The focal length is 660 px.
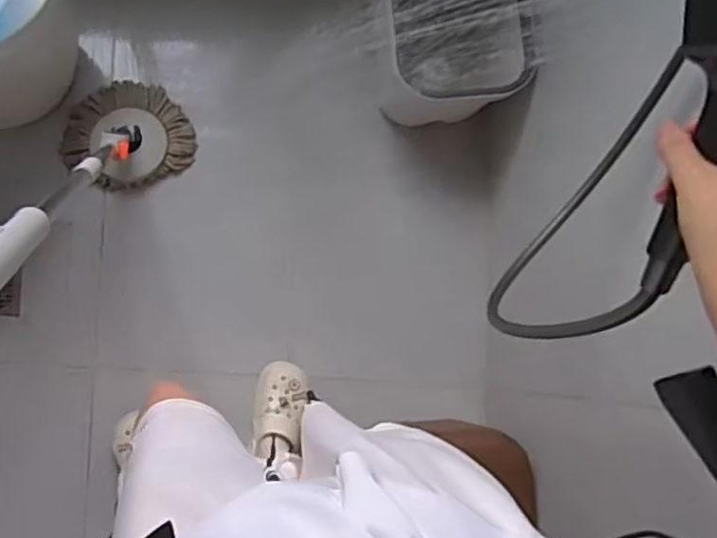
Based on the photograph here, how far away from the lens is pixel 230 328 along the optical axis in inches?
52.64

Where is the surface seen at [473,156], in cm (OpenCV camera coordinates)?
(19.7, -20.8, 132.6)

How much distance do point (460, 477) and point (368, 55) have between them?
3.293ft

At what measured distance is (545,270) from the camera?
1052mm

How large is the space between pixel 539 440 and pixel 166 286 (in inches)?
29.02

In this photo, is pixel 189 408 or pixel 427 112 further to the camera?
pixel 427 112

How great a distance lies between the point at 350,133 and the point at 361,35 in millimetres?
189

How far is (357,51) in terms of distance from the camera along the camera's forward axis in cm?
136.8

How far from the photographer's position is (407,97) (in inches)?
53.08

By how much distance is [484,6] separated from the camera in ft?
4.021

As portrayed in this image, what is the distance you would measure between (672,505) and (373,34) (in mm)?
959

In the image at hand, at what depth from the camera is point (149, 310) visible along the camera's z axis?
4.171ft

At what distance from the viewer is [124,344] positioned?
123.2cm

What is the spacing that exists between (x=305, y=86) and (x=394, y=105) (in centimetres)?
18.6

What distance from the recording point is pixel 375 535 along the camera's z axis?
38.4 centimetres

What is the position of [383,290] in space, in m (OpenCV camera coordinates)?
(0.037, 0.044, 1.373)

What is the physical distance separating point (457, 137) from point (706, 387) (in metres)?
0.942

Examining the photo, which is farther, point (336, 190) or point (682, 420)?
point (336, 190)

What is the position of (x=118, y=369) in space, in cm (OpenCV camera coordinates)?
(-46.9, 19.7, 121.8)

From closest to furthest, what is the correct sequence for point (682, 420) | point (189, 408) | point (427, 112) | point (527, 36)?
point (682, 420), point (189, 408), point (527, 36), point (427, 112)

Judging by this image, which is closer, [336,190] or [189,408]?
[189,408]

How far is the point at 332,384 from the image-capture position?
52.74 inches

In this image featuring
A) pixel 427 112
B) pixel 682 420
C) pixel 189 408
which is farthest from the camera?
pixel 427 112
